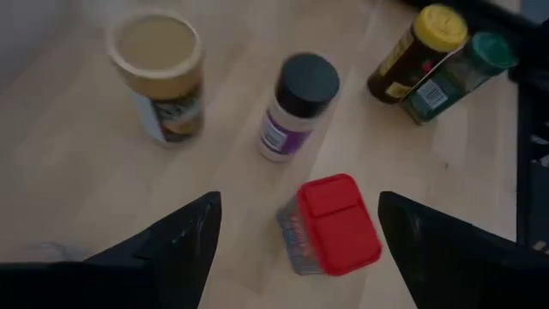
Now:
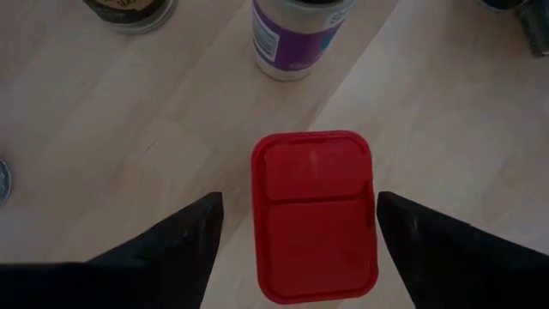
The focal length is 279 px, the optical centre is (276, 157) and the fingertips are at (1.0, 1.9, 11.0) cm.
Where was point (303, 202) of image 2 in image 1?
[328, 213]
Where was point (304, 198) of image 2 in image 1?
[329, 211]
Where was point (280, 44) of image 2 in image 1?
[287, 139]
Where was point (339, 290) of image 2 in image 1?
[364, 259]
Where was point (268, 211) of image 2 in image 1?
[315, 223]
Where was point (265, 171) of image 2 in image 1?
[308, 201]
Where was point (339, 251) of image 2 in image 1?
[353, 235]
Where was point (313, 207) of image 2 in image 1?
[334, 215]
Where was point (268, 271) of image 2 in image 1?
[325, 257]
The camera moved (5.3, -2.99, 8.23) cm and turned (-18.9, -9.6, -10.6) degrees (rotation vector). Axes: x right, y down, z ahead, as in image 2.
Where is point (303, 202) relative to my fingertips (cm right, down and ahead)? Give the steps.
In image 1: (328, 213)
Lens distortion: small
Corrected for the turn = (328, 213) rotated by (18.9, 9.6, 10.6) degrees = (374, 134)
Parallax in x = 374 - 303 = 71 px
Pixels from centre = 374 - 276 = 98 px
Depth = (focal length * move right - pixels from centre * move ahead) / parallax = (279 * 5.3 - 98 * 8.23) / 71 = (1478.7 - 806.54) / 71 = 672.16 / 71 = 9.5 cm
Right of the camera = (x - centre x) * depth / focal length = (303 - 276) * 9.5 / 279 = 0.9 cm
Down from the camera = (y - centre y) * depth / focal length = (202 - 157) * 9.5 / 279 = 1.5 cm
From the fingertips = (right, down, depth) - fingertips = (0.9, 1.5, 9.5) - (1.0, 1.9, 11.0) = (-0.1, -0.4, -1.5) cm
If I closed now, would that point be between the fingertips? yes
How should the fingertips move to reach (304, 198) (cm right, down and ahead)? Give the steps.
In image 1: (329, 211)
Lens distortion: small
Corrected for the turn = (329, 211) rotated by (18.9, 9.6, 10.6) degrees = (376, 132)
Parallax in x = 376 - 304 = 72 px
Pixels from centre = 376 - 276 = 100 px
Depth = (focal length * move right - pixels from centre * move ahead) / parallax = (279 * 5.3 - 100 * 8.23) / 72 = (1478.7 - 823) / 72 = 655.7 / 72 = 9.1 cm
Right of the camera = (x - centre x) * depth / focal length = (304 - 276) * 9.1 / 279 = 0.9 cm
Down from the camera = (y - centre y) * depth / focal length = (198 - 157) * 9.1 / 279 = 1.3 cm
From the fingertips = (right, down, depth) - fingertips = (0.9, 1.3, 9.1) - (1.0, 1.9, 11.0) = (-0.1, -0.6, -1.9) cm
If I closed now, would that point be between the fingertips? maybe
